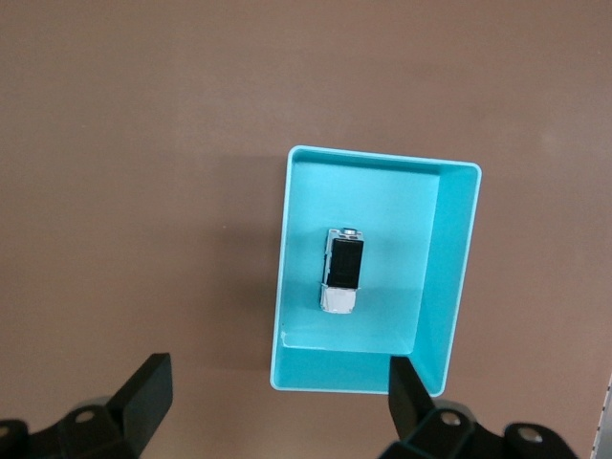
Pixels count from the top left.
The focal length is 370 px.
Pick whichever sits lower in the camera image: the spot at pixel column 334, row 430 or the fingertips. The spot at pixel column 334, row 430
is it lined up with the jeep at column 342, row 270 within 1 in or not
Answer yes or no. No
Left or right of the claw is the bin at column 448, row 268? Right
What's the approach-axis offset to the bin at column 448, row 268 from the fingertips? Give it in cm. 34.3 cm
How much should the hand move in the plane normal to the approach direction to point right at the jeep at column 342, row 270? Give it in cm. 6.2 cm to the right, 3.6 cm down
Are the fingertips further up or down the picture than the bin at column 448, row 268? Down
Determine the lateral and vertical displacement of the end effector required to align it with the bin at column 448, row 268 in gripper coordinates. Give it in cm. 20.9 cm to the right, 3.2 cm down
